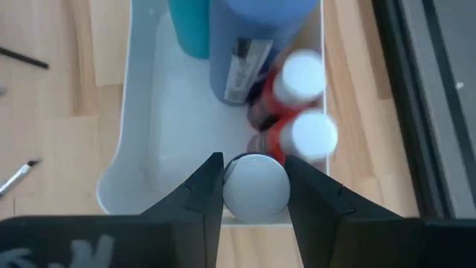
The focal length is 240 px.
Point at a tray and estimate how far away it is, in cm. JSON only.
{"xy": [179, 126], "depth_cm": 22.3}
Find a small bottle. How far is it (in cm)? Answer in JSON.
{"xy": [294, 86], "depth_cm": 12.6}
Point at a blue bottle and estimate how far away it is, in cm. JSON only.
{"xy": [255, 25], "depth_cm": 9.9}
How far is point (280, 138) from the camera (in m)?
0.143
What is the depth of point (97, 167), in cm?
21.4
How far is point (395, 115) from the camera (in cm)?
25.0
